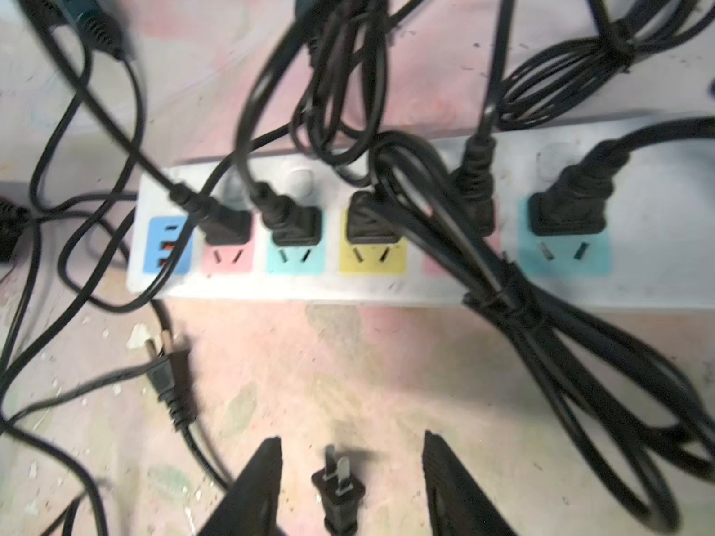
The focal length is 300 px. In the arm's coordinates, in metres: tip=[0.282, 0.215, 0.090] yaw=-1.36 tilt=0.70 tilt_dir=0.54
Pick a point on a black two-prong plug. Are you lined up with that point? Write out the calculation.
Black two-prong plug: at (341, 488)
Spot straight below the gripper: (381, 399)
Error right in the image ≈ -0.018 m
Error up in the image ≈ -0.038 m
Image right, in the arm's axes = (cos(yaw), sin(yaw)) = (cos(-1.36), sin(-1.36)) = (0.209, -0.978)
Image up, in the arm's axes = (-sin(yaw), cos(yaw)) = (0.978, 0.209)
Move = error right × image right + error up × image up = -0.018 × (0.209, -0.978) + (-0.038) × (0.978, 0.209) = (-0.041, 0.010) m
Goal = tip + move = (0.282, 0.215) + (-0.041, 0.010) = (0.241, 0.225) m
Length of the move = √((-0.041)² + 0.010²) = 0.042 m
Lined up (within 0.02 m)? 0.042 ≥ 0.02, so no
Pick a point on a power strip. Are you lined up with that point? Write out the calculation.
Power strip: at (662, 261)
Spot straight below the gripper: (381, 399)
Error right in the image ≈ 0.121 m
Error up in the image ≈ 0.061 m
Image right, in the arm's axes = (cos(yaw), sin(yaw)) = (cos(-1.36), sin(-1.36)) = (0.209, -0.978)
Image up, in the arm's axes = (-sin(yaw), cos(yaw)) = (0.978, 0.209)
Move = error right × image right + error up × image up = 0.121 × (0.209, -0.978) + 0.061 × (0.978, 0.209) = (0.085, -0.106) m
Goal = tip + move = (0.282, 0.215) + (0.085, -0.106) = (0.367, 0.109) m
Length of the move = √(0.085² + (-0.106)²) = 0.136 m
Lined up (within 0.02 m)? 0.136 ≥ 0.02, so no
